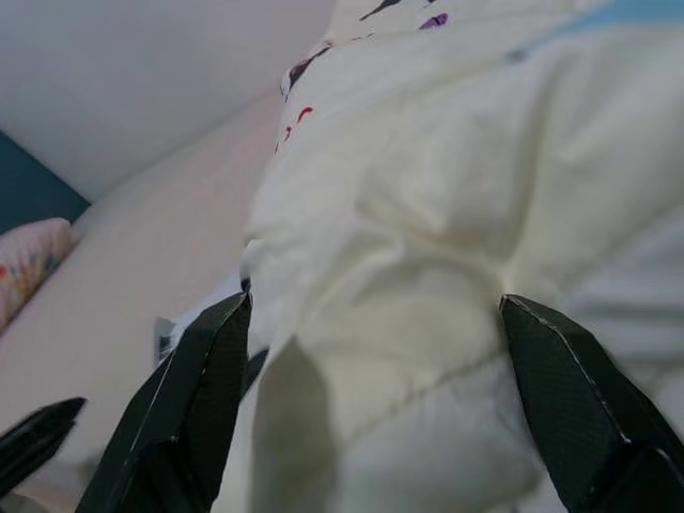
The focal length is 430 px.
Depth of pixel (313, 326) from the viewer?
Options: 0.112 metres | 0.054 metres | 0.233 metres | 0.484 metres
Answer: 0.112 metres
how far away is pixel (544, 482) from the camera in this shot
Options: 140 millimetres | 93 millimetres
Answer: 93 millimetres
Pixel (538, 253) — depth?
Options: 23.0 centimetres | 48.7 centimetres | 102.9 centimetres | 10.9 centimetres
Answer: 10.9 centimetres
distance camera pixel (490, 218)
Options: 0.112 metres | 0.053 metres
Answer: 0.112 metres
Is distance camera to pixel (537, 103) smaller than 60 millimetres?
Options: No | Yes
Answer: No
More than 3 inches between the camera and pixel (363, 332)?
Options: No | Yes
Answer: Yes
